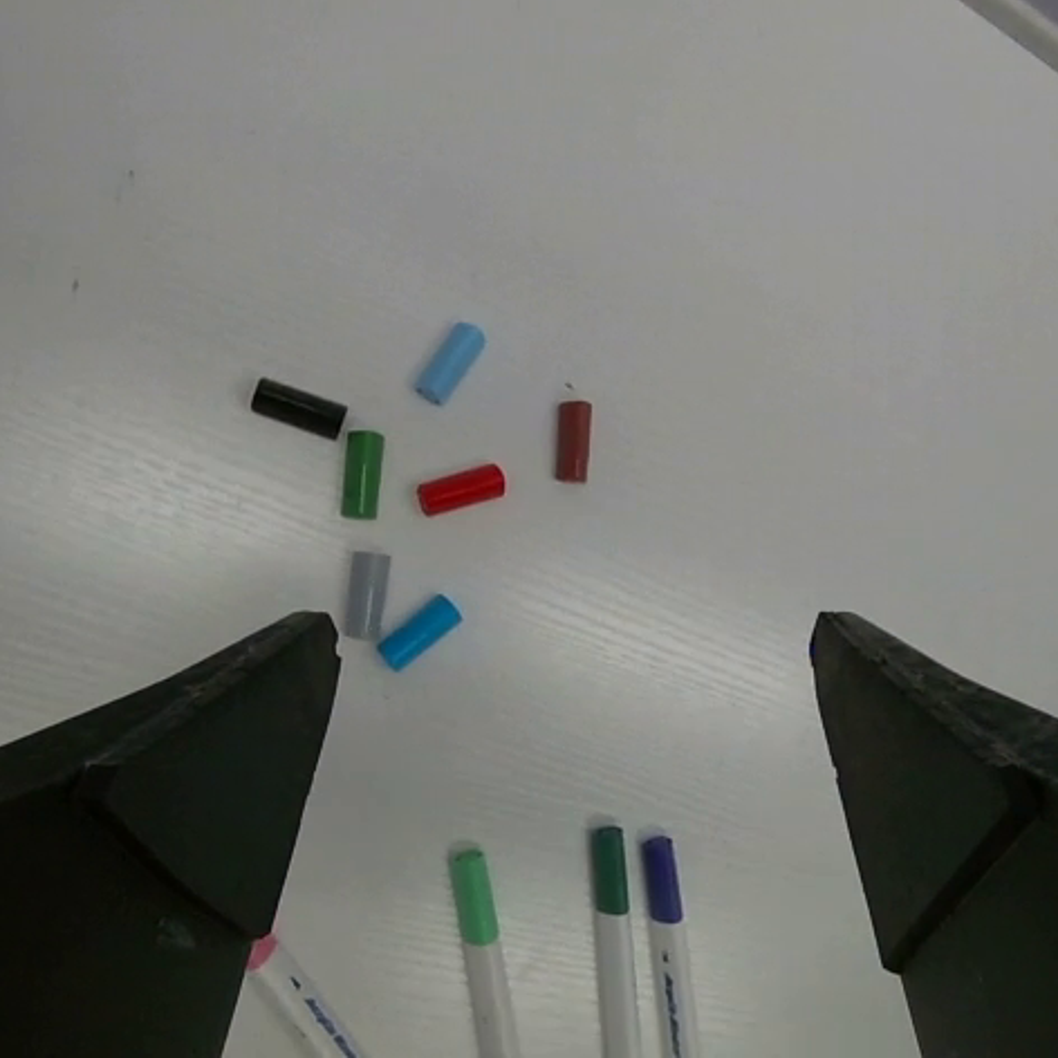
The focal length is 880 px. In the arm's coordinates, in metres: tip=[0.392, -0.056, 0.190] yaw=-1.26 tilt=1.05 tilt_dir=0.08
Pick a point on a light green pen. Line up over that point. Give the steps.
Light green pen: at (494, 1014)
Spot straight below the gripper: (410, 630)
Gap right in the image ≈ 0.033 m
Gap up in the image ≈ -0.139 m
Image right, in the arm's axes = (cos(yaw), sin(yaw)) = (cos(-1.26), sin(-1.26)) = (0.306, -0.952)
Image up, in the arm's axes = (-sin(yaw), cos(yaw)) = (0.952, 0.306)
Move = gap right × image right + gap up × image up = 0.033 × (0.306, -0.952) + (-0.139) × (0.952, 0.306) = (-0.122, -0.074) m
Goal = tip + move = (0.392, -0.056) + (-0.122, -0.074) = (0.270, -0.130) m
Length of the move = √((-0.122)² + (-0.074)²) = 0.143 m
Lined up before the move (within 0.02 m)? 0.143 ≥ 0.02, so no
